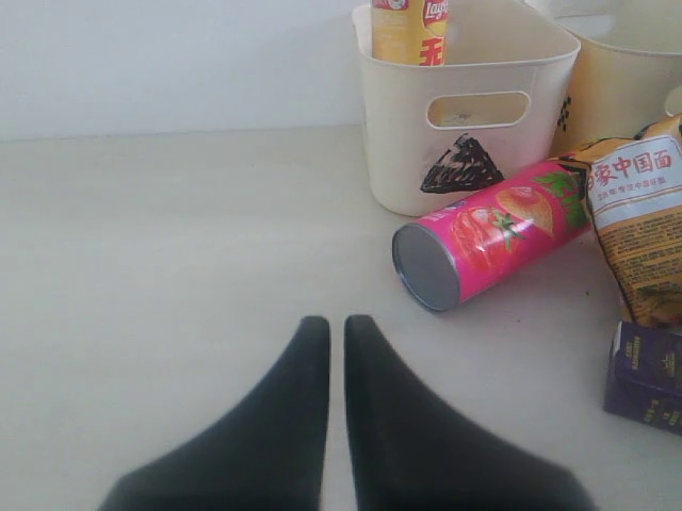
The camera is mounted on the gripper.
Q: What's the camera's distance to the spot at (54, 31)?
A: 60 cm
B: 101 cm
A: A
Q: what is distance of the spot at (646, 423) to the camera
A: 31 cm
B: 20 cm
A: A
Q: Which one's further back, the spot at (146, 138) or the spot at (326, 256)?
A: the spot at (326, 256)
B: the spot at (146, 138)
A: B
Q: Hey, which is nearer the camera, the spot at (136, 287) or the spot at (680, 213)?
A: the spot at (136, 287)
B: the spot at (680, 213)
A: B
Q: i need the depth for the spot at (333, 64)
A: 64 cm
B: 100 cm
A: A
